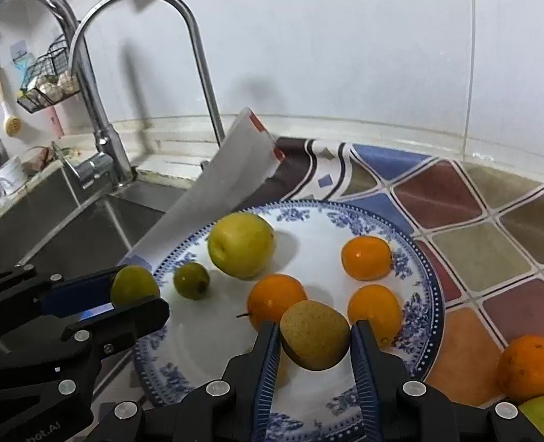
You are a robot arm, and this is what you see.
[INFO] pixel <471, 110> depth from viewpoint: 230 millimeters.
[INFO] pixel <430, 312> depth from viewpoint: 169 millimeters.
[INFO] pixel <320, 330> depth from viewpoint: 106 millimeters.
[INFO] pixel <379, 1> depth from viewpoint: 219 millimeters.
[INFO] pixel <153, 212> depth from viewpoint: 399 millimeters.
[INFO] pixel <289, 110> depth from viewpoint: 350 millimeters.
